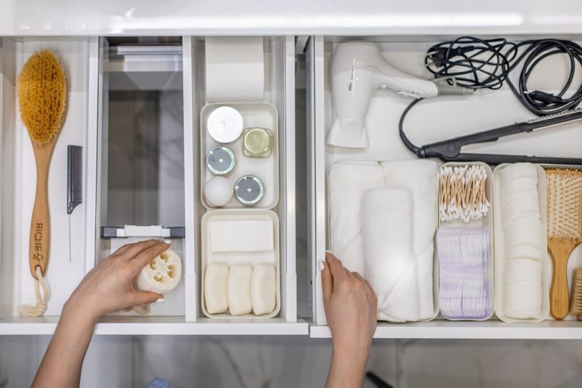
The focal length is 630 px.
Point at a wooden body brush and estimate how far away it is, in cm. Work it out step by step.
Location: (44, 138)
Endpoints: (37, 315), (44, 50)
Size in the image = sqrt((44 - 37)^2 + (315 - 50)^2) = 265 px
Real size: about 40.4 cm
Distance from the camera = focal length * real size / size in the image = 630 * 40.4 / 265 = 96.0 cm
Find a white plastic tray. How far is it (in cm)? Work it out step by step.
Location: (476, 224)
Endpoints: (474, 162), (477, 320)
Size in the image = sqrt((477 - 474)^2 + (320 - 162)^2) = 158 px
Real size: about 23.8 cm
Distance from the camera = focal length * real size / size in the image = 630 * 23.8 / 158 = 94.9 cm
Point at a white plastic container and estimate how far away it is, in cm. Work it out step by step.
Location: (502, 248)
Endpoints: (508, 163), (519, 320)
Size in the image = sqrt((519 - 508)^2 + (320 - 163)^2) = 157 px
Real size: about 23.7 cm
Distance from the camera = focal length * real size / size in the image = 630 * 23.7 / 157 = 95.1 cm
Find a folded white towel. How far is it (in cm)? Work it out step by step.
Location: (420, 220)
Endpoints: (411, 161), (431, 317)
Size in the image = sqrt((431 - 411)^2 + (317 - 161)^2) = 157 px
Real size: about 23.6 cm
Distance from the camera = focal length * real size / size in the image = 630 * 23.6 / 157 = 94.7 cm
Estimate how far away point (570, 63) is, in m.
0.994
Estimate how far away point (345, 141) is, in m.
0.979
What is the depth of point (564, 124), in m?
0.993
